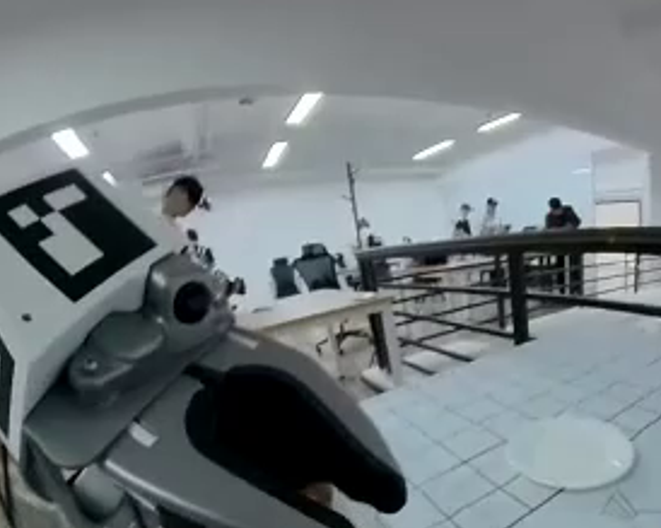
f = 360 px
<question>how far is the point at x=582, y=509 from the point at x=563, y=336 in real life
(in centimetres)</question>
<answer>Approx. 59 cm.</answer>
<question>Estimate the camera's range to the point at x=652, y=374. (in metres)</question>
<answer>Approx. 0.42 m.</answer>
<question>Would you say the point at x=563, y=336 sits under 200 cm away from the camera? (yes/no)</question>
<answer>Yes.</answer>
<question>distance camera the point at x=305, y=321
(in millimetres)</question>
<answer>Approx. 1926 mm.</answer>
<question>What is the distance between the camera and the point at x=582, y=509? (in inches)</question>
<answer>Approx. 9 in.</answer>
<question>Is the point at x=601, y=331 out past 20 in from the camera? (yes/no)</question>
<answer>Yes.</answer>
